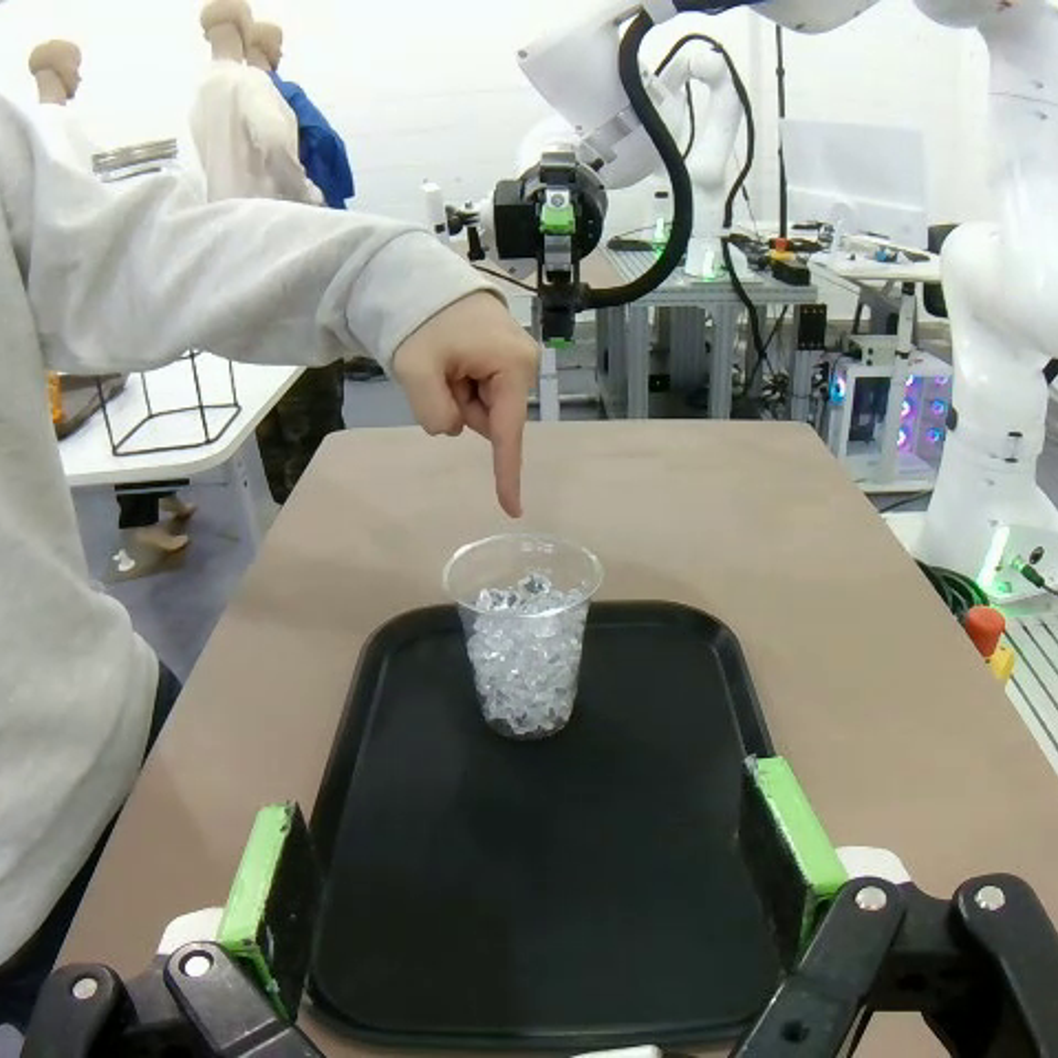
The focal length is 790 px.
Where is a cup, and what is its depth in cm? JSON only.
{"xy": [521, 640], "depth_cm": 43.3}
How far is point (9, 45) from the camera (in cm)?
292.1
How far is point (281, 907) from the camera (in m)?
0.12
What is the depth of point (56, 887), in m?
0.41
